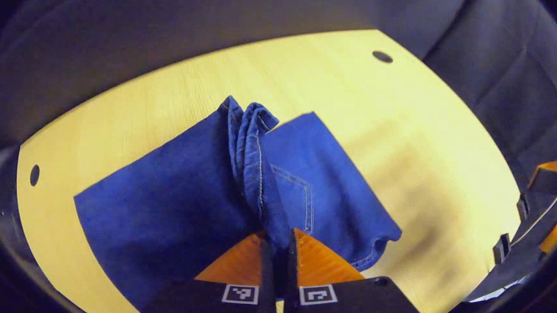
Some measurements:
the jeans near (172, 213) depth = 18.4 centimetres.
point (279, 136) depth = 24.3 centimetres.
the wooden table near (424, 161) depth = 27.4 centimetres.
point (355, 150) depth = 26.4 centimetres.
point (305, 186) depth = 21.7 centimetres.
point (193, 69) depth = 30.0 centimetres.
